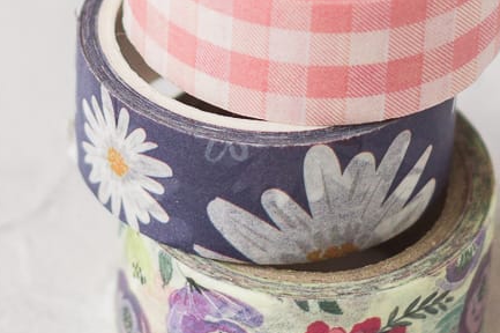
What depth does the camera see the surface at (377,174) at? Measure in inches. Answer in JSON. -> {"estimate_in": 13.6}
What's the spatial distance between the green floral washi tape near (313,330) and the pink gingham washi tape near (319,7)? Measure in inches. Answer in JSON. -> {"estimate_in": 1.5}
What's the depth of the green floral washi tape near (313,330) in this frame? Measure in inches. Answer in JSON. -> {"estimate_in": 13.7}
Estimate depth: the navy floral washi tape near (246,163). Measure in inches. Answer in JSON. -> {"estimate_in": 13.5}
